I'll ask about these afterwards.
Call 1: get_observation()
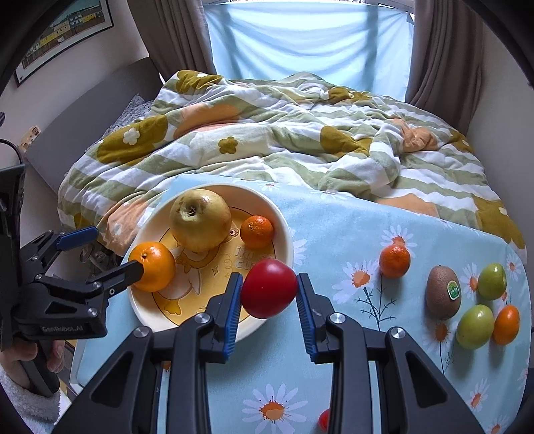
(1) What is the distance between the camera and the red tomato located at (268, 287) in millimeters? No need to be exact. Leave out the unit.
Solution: 101
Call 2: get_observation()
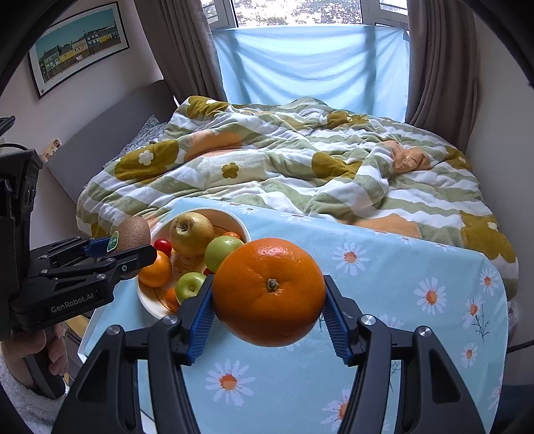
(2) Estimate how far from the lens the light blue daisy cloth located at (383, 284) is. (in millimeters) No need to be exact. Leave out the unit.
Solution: 249
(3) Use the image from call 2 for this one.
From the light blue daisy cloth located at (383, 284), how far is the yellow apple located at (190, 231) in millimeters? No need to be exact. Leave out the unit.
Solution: 286
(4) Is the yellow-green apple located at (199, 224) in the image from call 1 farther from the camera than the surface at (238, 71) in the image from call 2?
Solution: nope
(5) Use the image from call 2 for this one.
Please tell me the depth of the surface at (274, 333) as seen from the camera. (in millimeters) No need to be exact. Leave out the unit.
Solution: 85
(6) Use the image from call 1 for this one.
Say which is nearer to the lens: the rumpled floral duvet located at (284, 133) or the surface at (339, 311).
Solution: surface at (339, 311)
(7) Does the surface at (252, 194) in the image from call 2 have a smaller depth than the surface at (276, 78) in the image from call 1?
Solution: yep
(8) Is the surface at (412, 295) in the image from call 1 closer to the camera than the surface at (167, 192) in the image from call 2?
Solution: yep
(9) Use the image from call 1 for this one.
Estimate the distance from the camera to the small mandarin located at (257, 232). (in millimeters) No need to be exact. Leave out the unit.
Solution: 214
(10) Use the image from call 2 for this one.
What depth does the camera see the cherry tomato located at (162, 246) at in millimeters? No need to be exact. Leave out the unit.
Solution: 316
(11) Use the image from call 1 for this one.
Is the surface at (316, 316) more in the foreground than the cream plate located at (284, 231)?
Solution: yep
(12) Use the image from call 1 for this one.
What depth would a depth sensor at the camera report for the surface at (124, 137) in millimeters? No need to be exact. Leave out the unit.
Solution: 622
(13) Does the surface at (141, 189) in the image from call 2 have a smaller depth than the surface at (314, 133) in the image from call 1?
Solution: nope
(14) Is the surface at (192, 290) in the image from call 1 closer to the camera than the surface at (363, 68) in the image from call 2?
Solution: yep
